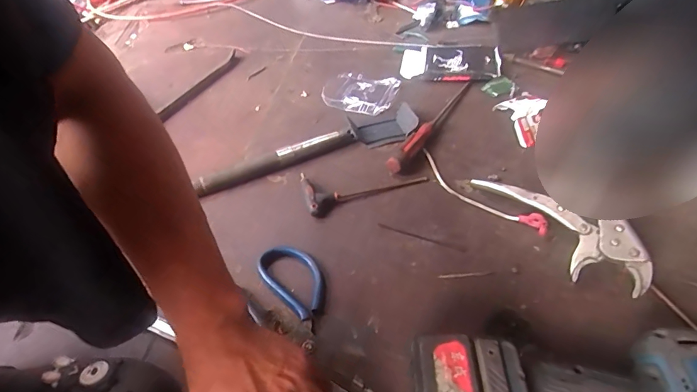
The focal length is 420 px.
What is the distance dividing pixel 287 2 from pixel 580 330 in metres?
1.12

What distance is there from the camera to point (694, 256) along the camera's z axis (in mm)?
448

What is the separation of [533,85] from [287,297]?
629mm

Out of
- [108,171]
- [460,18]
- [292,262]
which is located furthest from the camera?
[460,18]

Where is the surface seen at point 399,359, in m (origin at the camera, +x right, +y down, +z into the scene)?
(0.048, 0.154, 0.394)

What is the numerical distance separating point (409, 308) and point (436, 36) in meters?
0.66

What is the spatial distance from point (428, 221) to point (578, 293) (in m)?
0.18

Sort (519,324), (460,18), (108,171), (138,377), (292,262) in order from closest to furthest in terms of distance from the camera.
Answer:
(108,171) < (138,377) < (519,324) < (292,262) < (460,18)

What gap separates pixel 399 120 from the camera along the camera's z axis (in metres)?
0.67

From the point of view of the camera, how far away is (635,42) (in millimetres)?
736

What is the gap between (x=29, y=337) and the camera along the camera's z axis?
44.1 cm

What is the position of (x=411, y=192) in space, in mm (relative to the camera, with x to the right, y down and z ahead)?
(84, -5, 561)

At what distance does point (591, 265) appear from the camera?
0.43 meters

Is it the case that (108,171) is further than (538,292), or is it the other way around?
(538,292)

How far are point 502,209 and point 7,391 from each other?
50.7 cm

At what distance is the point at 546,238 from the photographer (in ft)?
1.56

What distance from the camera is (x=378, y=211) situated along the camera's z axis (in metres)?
0.53

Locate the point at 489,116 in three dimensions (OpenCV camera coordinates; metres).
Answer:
(0.226, -0.127, 0.674)

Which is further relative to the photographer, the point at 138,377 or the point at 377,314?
the point at 377,314

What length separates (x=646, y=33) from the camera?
0.71 m

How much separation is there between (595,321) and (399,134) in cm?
36.7

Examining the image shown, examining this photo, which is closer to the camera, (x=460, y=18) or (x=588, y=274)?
(x=588, y=274)

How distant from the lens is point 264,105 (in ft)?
2.44
